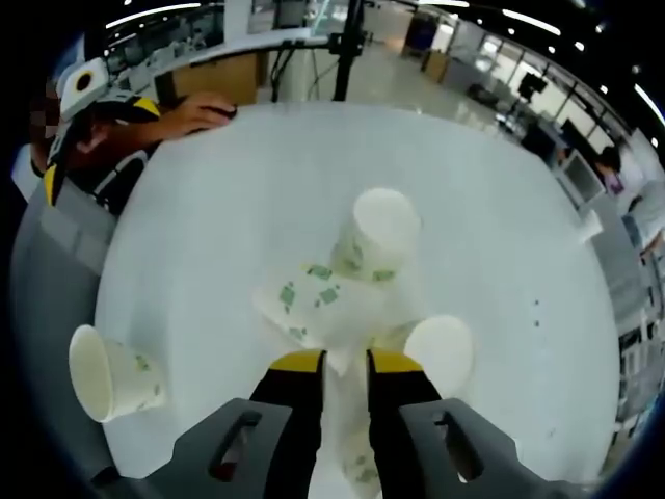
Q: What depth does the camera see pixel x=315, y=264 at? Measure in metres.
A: I'd estimate 0.214 metres.
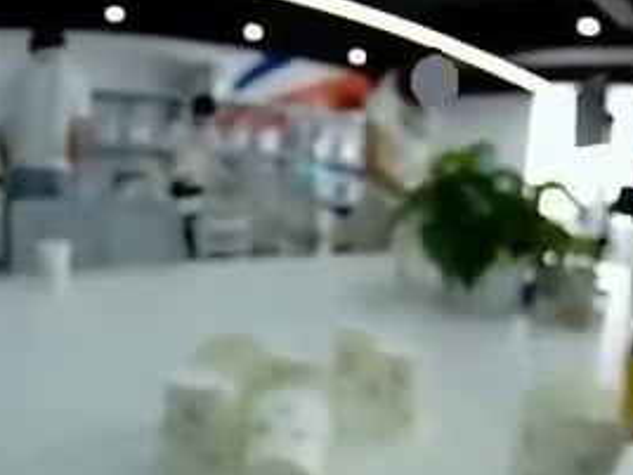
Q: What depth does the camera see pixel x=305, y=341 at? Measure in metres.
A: I'd estimate 0.705 metres.
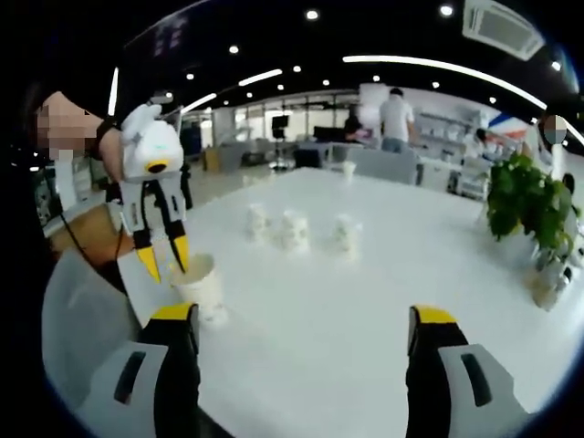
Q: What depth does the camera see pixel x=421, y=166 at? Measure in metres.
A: I'd estimate 2.246 metres.
